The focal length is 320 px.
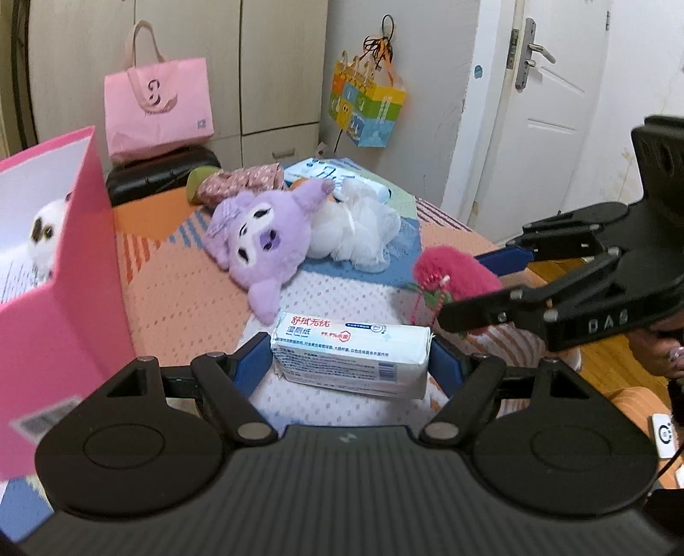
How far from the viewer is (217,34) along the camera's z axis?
761mm

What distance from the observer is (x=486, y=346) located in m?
0.210

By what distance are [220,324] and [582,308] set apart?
213 mm

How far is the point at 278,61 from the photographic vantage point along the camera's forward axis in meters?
0.957

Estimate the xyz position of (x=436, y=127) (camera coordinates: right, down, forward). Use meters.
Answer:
(0.246, -0.369, 0.786)

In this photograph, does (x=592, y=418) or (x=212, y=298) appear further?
(x=212, y=298)

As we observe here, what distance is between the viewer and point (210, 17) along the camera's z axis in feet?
2.323

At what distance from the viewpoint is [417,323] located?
222 millimetres

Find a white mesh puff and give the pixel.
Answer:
(364, 229)

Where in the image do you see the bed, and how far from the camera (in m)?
(180,291), 0.226 m

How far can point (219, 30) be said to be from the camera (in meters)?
0.757

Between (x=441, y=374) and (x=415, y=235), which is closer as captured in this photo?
(x=441, y=374)

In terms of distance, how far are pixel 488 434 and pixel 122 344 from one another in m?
0.184

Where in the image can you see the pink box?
(64,274)

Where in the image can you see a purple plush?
(265, 240)

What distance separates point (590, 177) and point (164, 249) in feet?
5.569

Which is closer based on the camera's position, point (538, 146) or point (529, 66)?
point (529, 66)

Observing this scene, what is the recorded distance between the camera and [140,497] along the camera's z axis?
0.033 metres

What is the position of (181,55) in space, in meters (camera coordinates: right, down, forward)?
(-0.505, -0.639, 0.730)

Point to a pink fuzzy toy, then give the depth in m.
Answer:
(455, 274), 0.181 m

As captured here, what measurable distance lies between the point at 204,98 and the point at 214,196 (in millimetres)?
687

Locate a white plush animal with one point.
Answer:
[45,233]

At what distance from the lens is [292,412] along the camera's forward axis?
0.533ft
